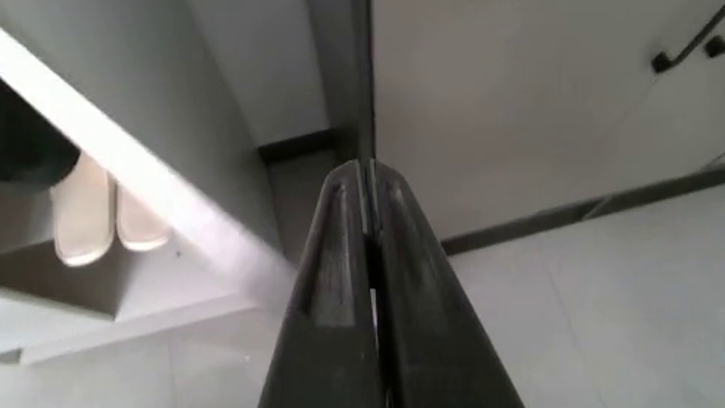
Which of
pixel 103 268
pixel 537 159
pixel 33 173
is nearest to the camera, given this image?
pixel 33 173

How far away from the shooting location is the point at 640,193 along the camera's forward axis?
93.8 centimetres

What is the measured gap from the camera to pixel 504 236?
970mm

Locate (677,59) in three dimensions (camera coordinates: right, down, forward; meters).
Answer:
(0.282, -0.130, 0.456)

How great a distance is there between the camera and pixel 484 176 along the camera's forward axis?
0.57 meters

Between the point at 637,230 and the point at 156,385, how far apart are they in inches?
39.15

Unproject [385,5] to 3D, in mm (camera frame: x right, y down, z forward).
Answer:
(12, -115, 282)

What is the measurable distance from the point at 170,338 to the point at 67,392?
0.23 metres

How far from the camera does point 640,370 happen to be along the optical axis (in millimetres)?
921

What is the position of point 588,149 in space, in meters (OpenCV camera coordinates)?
(0.265, -0.065, 0.593)

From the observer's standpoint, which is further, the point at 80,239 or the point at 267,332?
the point at 267,332

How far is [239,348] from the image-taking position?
94.0 cm

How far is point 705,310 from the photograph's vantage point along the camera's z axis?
95.1 centimetres

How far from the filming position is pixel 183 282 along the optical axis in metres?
0.82

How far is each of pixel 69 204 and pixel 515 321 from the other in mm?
785

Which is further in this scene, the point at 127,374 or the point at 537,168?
the point at 127,374

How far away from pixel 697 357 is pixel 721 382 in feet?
0.18

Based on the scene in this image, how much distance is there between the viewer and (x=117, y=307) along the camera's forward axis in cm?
80.5

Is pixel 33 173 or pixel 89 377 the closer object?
pixel 33 173

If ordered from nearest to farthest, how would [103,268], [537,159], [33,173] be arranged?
[33,173] → [537,159] → [103,268]

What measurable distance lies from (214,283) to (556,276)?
2.133ft

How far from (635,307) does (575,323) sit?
119 mm

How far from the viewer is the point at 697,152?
2.428ft
